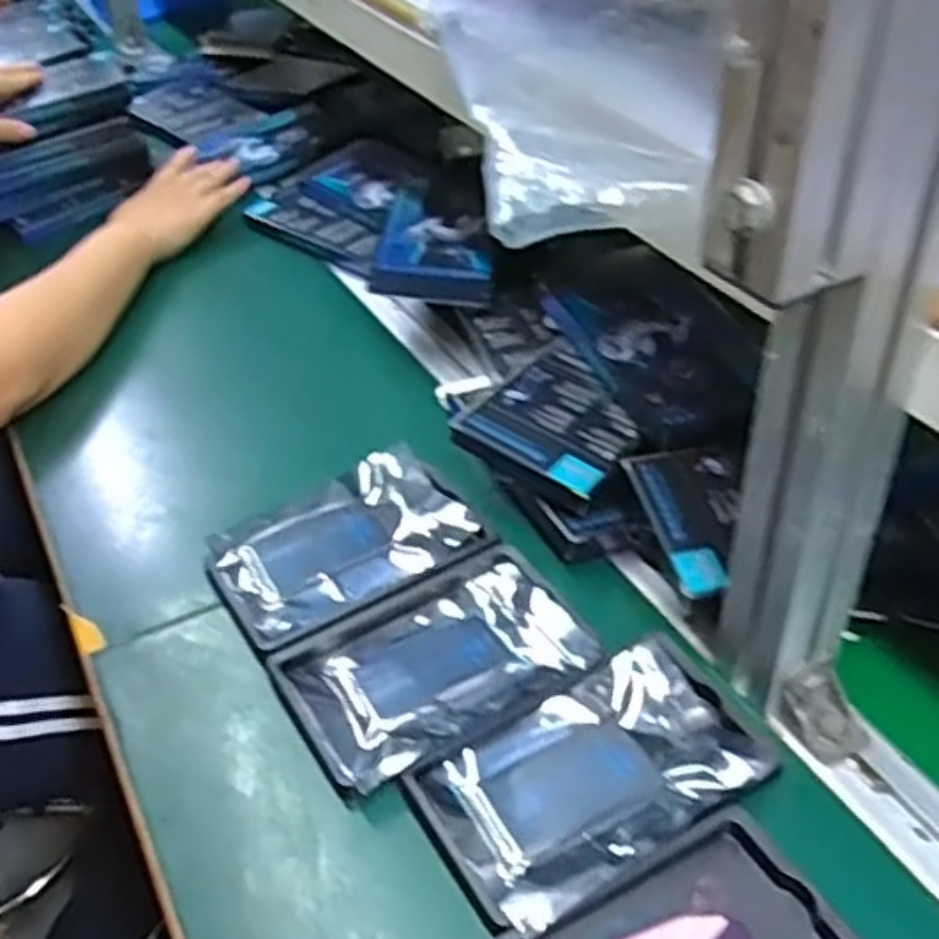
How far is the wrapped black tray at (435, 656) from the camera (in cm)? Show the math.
Edge pixels: (306, 738), (560, 600)
Actual size ~ 15.5 cm
Size in the image = sqrt((560 - 306)**2 + (738 - 600)**2) = 289 px
Focal length ~ 1030 px
Distance = focal length * actual size / size in the image = 1030 * 15.5 / 289 = 55.2 cm
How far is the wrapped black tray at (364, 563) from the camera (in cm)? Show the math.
Edge pixels: (233, 618), (453, 493)
Actual size ~ 15.2 cm
Size in the image = sqrt((453 - 233)**2 + (618 - 493)**2) = 253 px
Distance = focal length * actual size / size in the image = 1030 * 15.2 / 253 = 61.9 cm
